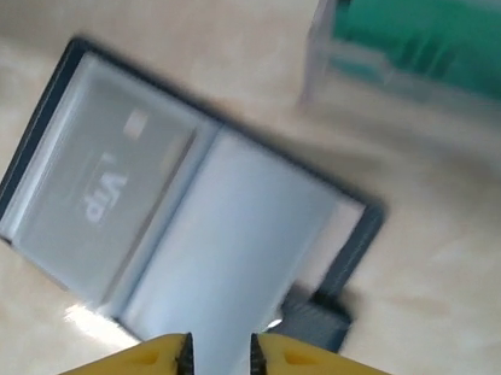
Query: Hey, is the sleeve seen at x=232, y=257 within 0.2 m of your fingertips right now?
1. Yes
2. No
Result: 1.
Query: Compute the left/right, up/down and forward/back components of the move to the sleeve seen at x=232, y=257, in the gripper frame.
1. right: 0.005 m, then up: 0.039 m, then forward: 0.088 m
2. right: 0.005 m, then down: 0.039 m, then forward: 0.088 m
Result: 2.
